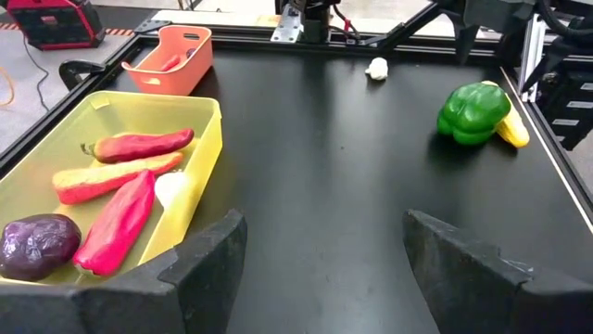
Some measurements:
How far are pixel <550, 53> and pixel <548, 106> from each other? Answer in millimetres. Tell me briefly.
I'd say 412 millimetres.
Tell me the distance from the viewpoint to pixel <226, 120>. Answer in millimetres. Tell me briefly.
466 millimetres from the camera.
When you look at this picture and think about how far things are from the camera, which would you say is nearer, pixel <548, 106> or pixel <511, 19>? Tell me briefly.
Pixel <511, 19> is nearer the lens.
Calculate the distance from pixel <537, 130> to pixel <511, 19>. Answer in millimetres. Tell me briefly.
Somewhere around 279 millimetres.
